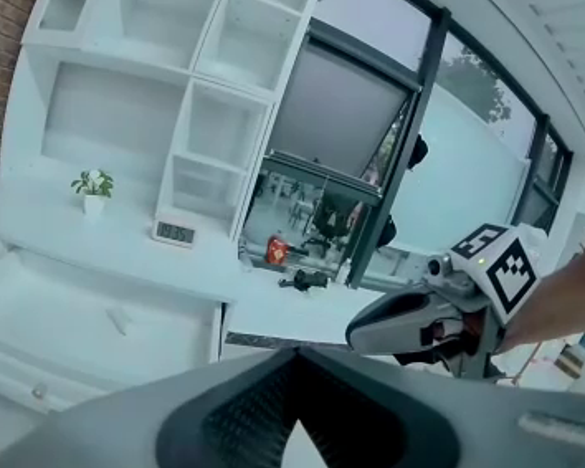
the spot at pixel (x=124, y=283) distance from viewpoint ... 0.5 m
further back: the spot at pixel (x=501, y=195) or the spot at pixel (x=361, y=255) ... the spot at pixel (x=501, y=195)
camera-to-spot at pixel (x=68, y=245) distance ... 0.5 m
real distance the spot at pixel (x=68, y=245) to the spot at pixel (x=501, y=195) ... 3.0 m
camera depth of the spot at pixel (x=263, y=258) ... 1.7 m
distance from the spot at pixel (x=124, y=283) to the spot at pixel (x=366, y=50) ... 1.7 m
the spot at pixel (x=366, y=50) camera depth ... 1.3 m
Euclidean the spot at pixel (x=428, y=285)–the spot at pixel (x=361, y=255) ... 1.5 m
